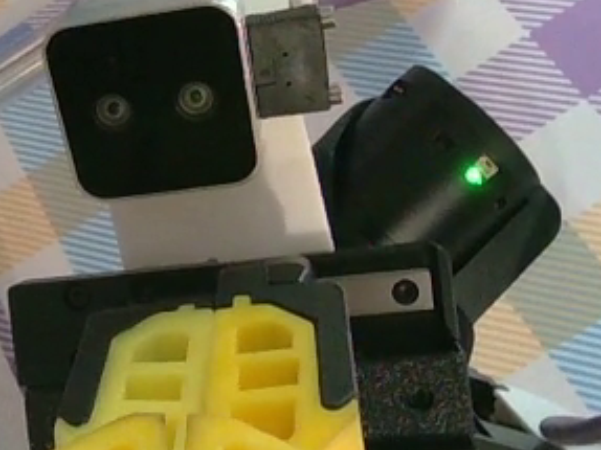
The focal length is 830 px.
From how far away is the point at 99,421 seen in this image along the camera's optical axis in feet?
0.441

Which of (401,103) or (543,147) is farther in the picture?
(543,147)

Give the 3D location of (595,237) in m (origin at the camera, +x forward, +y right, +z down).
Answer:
(0.812, 0.269, 0.010)

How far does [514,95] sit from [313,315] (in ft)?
2.434

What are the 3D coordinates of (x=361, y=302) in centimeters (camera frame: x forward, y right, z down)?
(19.5, 1.3, 1.7)

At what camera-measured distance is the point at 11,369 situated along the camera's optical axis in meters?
0.782

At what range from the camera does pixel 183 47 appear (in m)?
0.163

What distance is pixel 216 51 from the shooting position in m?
0.164

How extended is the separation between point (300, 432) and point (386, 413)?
6.3 centimetres

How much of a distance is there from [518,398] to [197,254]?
185 millimetres

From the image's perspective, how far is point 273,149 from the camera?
7.41 inches

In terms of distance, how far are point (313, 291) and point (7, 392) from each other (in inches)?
24.47

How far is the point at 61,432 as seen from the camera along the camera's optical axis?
13.5 cm

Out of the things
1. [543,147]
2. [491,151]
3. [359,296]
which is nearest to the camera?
[359,296]

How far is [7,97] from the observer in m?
0.919

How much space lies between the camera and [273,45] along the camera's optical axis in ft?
0.579

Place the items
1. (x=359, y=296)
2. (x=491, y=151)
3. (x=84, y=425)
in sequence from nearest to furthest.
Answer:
1. (x=84, y=425)
2. (x=359, y=296)
3. (x=491, y=151)

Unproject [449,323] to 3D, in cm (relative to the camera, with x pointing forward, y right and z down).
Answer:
(19.7, 3.3, 2.2)

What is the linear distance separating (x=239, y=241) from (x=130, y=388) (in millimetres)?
63

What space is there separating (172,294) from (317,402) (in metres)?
0.059

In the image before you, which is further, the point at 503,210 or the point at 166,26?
the point at 503,210

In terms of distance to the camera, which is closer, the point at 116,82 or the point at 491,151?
the point at 116,82

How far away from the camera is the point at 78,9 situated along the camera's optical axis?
16.8 centimetres
